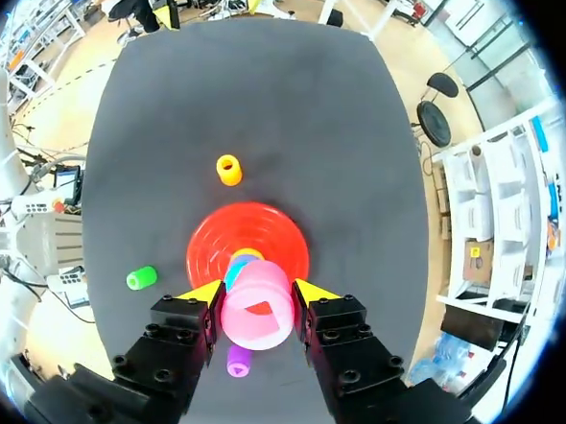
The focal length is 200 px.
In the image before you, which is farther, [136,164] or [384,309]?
[384,309]

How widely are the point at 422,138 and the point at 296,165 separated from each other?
148.8 cm

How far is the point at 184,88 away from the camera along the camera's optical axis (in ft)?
0.940

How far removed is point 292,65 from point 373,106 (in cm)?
17.8

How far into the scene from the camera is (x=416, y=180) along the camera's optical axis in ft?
1.088

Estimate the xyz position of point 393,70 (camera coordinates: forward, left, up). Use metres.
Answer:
(1.253, -1.004, 1.220)

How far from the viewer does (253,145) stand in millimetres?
295

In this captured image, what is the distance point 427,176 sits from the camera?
1194mm

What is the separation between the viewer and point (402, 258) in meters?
0.314

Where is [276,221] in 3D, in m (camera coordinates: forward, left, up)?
(0.269, 0.008, -0.012)

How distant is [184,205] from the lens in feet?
0.894

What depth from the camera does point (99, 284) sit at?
234 millimetres

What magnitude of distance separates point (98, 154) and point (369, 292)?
0.552 metres

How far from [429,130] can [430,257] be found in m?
0.854

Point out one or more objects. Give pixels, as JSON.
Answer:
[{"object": "pink cylinder", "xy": [256, 316]}]

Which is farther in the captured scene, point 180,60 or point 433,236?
point 433,236

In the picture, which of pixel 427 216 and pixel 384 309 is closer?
pixel 384 309

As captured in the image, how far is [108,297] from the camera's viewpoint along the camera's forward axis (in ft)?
0.772
